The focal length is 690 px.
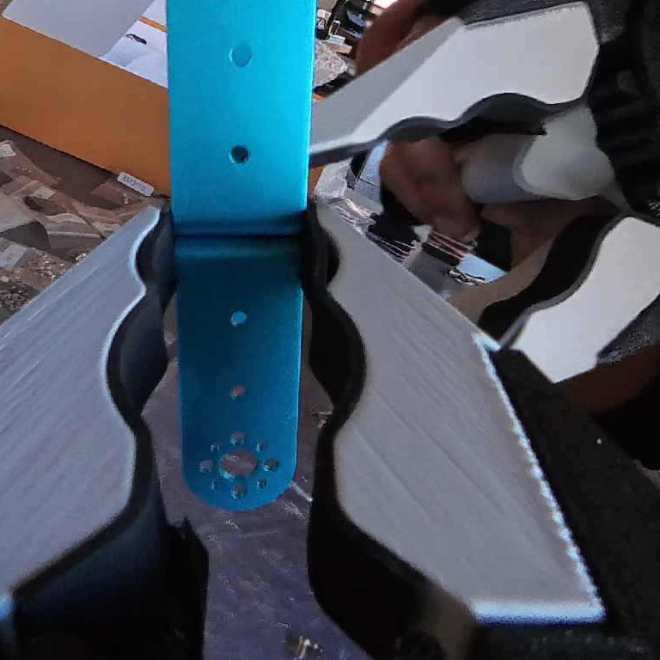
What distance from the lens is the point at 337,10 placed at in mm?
4526

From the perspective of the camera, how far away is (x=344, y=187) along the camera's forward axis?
820 mm

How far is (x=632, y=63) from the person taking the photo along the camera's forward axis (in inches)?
7.60

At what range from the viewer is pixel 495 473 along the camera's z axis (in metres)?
0.081

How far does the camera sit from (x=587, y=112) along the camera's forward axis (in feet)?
0.668

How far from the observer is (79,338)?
0.301 feet

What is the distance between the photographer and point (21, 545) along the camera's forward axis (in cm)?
6.7
